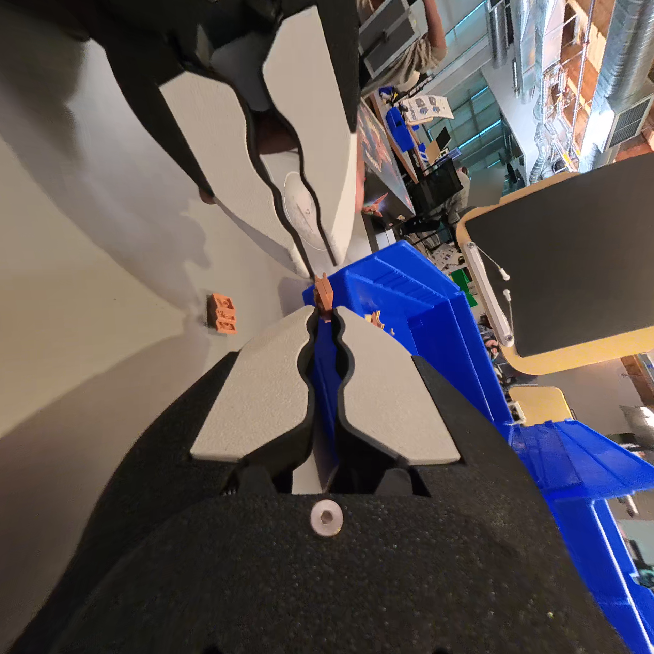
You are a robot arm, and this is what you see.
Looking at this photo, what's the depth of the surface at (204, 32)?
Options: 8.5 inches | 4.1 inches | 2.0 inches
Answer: 4.1 inches
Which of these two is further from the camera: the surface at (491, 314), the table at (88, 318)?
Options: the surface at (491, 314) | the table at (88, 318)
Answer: the surface at (491, 314)
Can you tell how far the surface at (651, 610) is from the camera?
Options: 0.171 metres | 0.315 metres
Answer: 0.315 metres
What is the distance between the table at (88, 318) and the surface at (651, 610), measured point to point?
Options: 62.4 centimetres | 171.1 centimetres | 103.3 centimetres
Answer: 62.4 centimetres
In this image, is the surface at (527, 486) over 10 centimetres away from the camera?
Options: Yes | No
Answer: No
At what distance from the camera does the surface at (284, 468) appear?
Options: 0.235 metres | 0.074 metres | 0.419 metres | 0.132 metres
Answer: 0.074 metres
